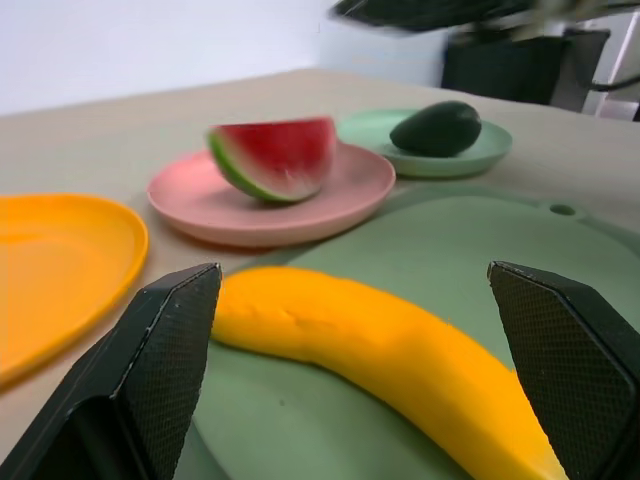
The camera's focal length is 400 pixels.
Along the viewing direction, how far away is point <30, 357>? Answer: It's roughly 174mm from the lens.
What's the spatial distance between point <101, 304> and point <396, 320>? Answer: Best guess: 151mm.
Which is nearest the camera out of point <303, 339> and point <630, 349>? Answer: Point <630, 349>, I think.
Range to point <396, 320>? Answer: The camera is 161mm from point <396, 320>.
depth from camera for point <387, 431> Answer: The depth is 151mm.
For this image, determine the depth of point <101, 304>. Answer: Its depth is about 203mm.
